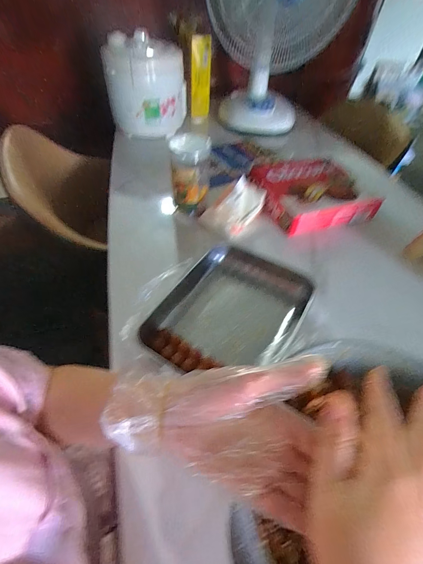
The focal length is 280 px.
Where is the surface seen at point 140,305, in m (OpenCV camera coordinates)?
(-0.110, 0.036, 0.431)

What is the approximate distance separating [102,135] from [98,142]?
0.147 feet

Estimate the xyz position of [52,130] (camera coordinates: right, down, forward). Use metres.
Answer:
(-0.575, -0.548, 1.003)

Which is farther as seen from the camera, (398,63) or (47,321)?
(398,63)

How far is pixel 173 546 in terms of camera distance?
28.5 cm

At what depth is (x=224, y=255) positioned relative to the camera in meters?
0.521

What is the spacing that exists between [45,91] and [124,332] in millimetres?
901

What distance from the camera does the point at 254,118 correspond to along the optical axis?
39.74 inches

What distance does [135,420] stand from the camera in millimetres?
229

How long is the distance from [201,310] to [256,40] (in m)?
0.849

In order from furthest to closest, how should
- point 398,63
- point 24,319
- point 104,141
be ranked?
point 398,63 > point 104,141 > point 24,319

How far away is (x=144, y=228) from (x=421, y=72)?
2110 millimetres

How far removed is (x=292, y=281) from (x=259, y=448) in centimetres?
31.9

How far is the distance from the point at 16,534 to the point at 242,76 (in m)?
1.243

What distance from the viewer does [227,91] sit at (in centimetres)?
110.1

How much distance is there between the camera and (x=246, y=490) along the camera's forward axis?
7.95 inches

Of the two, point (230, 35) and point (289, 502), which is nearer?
point (289, 502)

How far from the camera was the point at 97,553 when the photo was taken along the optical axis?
37.7 cm

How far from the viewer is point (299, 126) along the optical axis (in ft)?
3.233

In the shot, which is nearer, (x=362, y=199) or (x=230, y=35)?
(x=362, y=199)

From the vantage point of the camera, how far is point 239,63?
90.7cm

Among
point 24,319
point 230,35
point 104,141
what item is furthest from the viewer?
point 104,141

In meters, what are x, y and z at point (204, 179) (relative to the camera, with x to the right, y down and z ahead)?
(-0.016, -0.231, 0.621)
